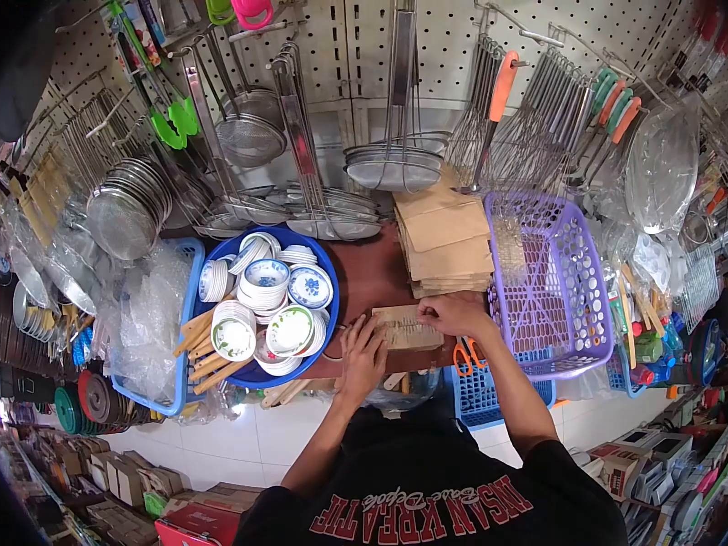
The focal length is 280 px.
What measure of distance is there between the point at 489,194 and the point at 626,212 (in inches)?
12.91

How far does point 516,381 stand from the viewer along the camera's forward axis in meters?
0.367

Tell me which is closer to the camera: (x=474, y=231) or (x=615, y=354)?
(x=474, y=231)

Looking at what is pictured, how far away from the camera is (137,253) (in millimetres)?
398

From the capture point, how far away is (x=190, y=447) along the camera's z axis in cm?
128.8

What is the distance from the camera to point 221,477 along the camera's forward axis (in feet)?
3.988

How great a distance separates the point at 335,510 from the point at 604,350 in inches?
25.84

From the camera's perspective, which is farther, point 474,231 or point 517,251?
point 517,251

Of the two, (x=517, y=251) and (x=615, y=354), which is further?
(x=615, y=354)

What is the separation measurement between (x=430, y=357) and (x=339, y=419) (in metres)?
0.258

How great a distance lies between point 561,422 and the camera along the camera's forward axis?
116.5 cm

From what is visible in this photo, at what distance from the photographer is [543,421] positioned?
323 millimetres

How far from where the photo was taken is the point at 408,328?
0.524 meters

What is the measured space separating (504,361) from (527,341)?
291 mm

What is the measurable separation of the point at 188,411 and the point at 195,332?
0.688 m

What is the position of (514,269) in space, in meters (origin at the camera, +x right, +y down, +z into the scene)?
(0.351, -0.008, 0.591)

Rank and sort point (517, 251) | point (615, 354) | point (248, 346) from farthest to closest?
point (615, 354)
point (517, 251)
point (248, 346)

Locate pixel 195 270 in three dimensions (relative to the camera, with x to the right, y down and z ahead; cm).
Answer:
(-37.9, -0.6, 54.7)

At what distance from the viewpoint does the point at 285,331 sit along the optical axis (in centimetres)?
48.4

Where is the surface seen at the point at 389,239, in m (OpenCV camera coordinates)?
(0.066, -0.086, 0.716)

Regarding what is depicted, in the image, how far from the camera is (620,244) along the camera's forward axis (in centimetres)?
61.7

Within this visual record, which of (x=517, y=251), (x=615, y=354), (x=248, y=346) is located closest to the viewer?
(x=248, y=346)

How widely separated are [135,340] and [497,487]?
749mm
